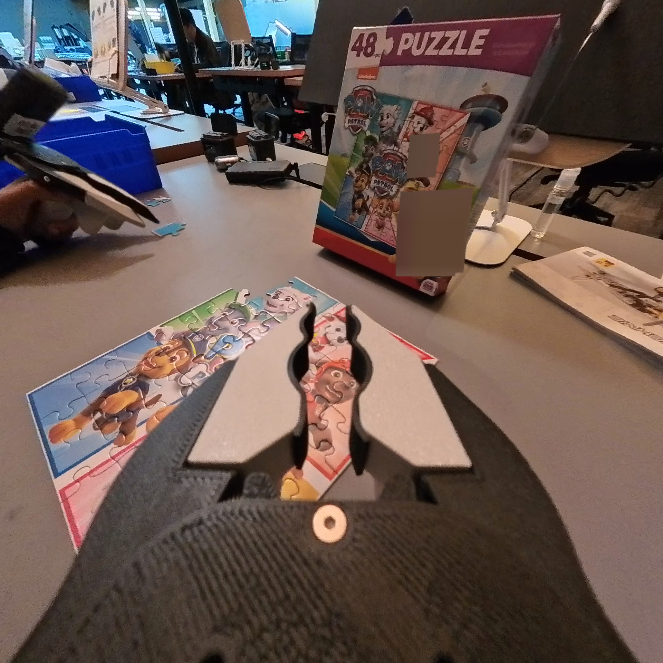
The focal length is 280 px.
Work out how far the point at <596, 139> is from the point at <53, 289>. In cm, please. Digits only.

57.2

What depth would a depth sensor at the camera report for the point at <379, 247>? In cm, please. Digits only.

31.2

What depth would a depth sensor at the camera report for the point at <187, 102>? In cm, please. Digits only.

340.9

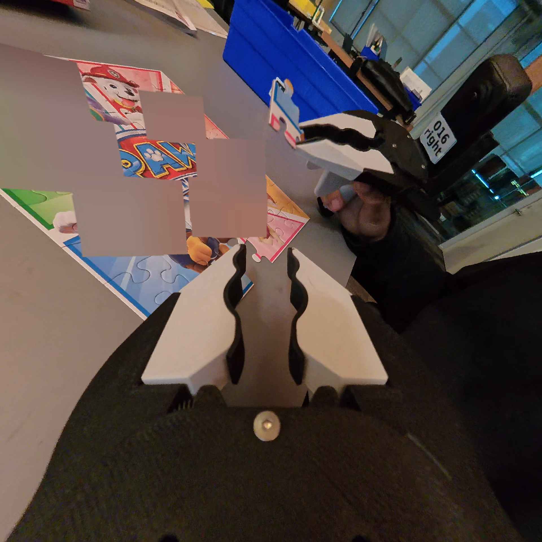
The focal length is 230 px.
Work out how far the point at <498, 127> is from the point at <386, 142>. In cm, please. Digits only.

597.5

What depth would a depth sensor at the camera report for the point at <498, 127>? In cm, please. Digits only.

402.9

What depth would a depth sensor at the camera report for the point at <264, 96>? In cm, please. Digits only.

42.6

